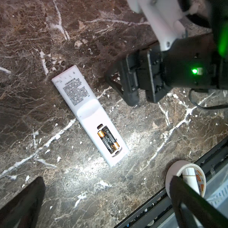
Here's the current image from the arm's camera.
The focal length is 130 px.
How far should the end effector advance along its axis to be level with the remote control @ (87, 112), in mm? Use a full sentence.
Along where the gripper points, the separation between its tips and the remote control @ (87, 112) is 139 millimetres.
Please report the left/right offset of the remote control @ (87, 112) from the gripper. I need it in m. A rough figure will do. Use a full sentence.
To be in line with the remote control @ (87, 112), the fingertips should slide 0.03 metres left.
